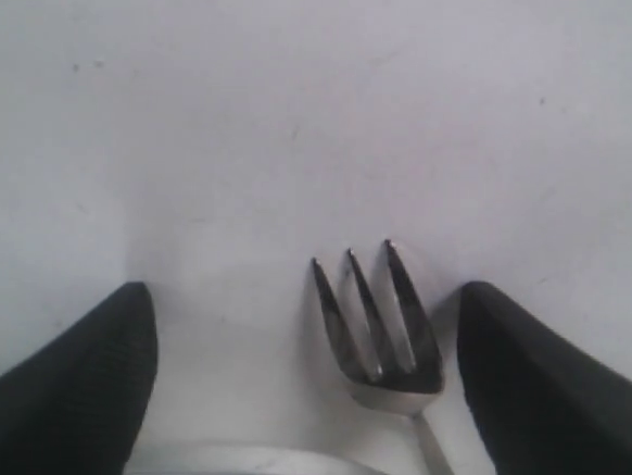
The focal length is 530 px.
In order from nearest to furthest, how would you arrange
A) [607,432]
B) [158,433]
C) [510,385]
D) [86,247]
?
[607,432], [510,385], [86,247], [158,433]

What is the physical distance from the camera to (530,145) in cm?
10.5

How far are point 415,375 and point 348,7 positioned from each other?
85 mm

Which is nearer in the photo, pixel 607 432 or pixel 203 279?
pixel 607 432

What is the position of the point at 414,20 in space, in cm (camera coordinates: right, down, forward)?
(1.7, -3.7, 9.1)

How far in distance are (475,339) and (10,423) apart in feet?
0.261

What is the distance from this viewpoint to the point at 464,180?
108mm

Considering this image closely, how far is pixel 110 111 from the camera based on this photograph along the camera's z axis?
0.097 m

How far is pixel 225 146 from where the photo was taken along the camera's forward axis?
10.1 centimetres

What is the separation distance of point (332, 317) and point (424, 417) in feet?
0.140

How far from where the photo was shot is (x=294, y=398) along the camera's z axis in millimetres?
141

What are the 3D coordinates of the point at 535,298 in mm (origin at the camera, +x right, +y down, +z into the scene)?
(50, 14, 125)

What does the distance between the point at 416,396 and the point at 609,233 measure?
0.058 metres

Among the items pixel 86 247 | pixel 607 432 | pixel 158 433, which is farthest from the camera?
pixel 158 433

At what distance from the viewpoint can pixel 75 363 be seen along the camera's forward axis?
8.7 centimetres

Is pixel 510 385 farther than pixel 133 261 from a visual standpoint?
No

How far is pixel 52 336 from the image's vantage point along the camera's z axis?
4.97 inches

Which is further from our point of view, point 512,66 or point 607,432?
point 512,66

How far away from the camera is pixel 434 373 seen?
0.127 meters

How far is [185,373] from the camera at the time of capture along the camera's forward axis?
0.442 ft

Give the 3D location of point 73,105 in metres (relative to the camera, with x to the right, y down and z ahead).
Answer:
(-0.044, -0.024, 0.096)

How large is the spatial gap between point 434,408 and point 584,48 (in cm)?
7.6

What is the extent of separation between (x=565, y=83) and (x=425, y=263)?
0.147 feet
